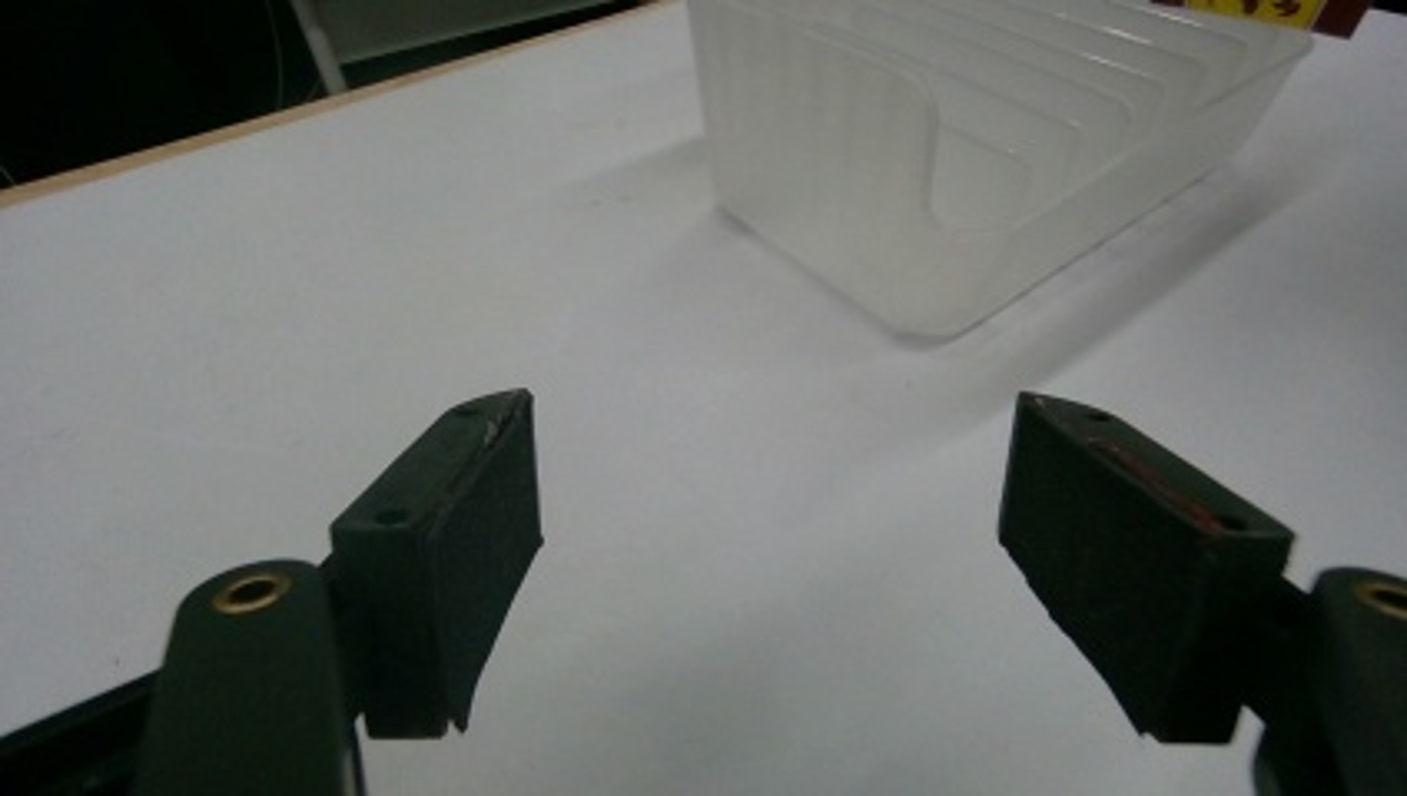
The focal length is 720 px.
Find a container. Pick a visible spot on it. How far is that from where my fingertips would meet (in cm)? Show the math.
Where the fingertips would meet: pixel (765, 446), depth ≈ 11.4 cm
Container: pixel (1013, 121), depth ≈ 31.2 cm
Ahead = object depth - fingertip depth = 31.2 - 11.4 = 19.8 cm
Right of the fingertips ≈ 12.5 cm
Down from the fingertips ≈ -12.9 cm
Straight-line distance = √(ahead² + right² + down²) = √(19.8² + 12.5² + (-12.9)²) = 26.7 cm
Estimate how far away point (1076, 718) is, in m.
0.17
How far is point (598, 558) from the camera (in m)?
0.20
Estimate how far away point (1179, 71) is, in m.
0.29
